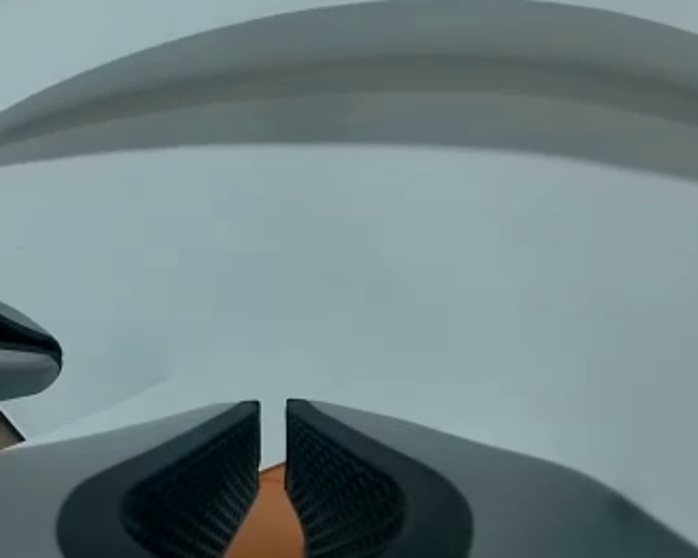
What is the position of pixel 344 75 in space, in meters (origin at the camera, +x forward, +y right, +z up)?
(0.509, 0.005, 0.361)

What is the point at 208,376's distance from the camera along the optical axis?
64.7 centimetres

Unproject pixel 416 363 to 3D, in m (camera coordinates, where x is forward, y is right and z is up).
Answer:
(0.543, 0.115, -0.142)

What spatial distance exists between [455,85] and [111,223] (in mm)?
833

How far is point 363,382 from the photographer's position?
1.863 ft

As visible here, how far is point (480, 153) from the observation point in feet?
1.58

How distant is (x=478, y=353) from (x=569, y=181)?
30.3 centimetres

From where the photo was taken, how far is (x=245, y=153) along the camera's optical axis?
22.33 inches

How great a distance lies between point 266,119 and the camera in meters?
0.55

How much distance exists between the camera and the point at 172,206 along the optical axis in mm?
618

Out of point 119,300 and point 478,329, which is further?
point 119,300

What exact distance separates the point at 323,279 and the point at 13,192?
4.314 ft

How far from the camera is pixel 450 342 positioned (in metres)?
0.53

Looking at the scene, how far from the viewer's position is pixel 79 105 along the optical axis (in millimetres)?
636

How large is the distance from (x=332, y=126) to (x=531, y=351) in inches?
19.60

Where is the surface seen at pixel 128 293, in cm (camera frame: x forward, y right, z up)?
(67.7, -54.2, -4.7)

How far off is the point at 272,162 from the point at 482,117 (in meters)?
0.37

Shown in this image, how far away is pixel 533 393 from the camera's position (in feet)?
1.65

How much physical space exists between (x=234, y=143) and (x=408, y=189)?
34.9 centimetres

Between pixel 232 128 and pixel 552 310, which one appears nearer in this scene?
pixel 552 310

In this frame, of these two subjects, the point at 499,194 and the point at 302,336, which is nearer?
the point at 499,194
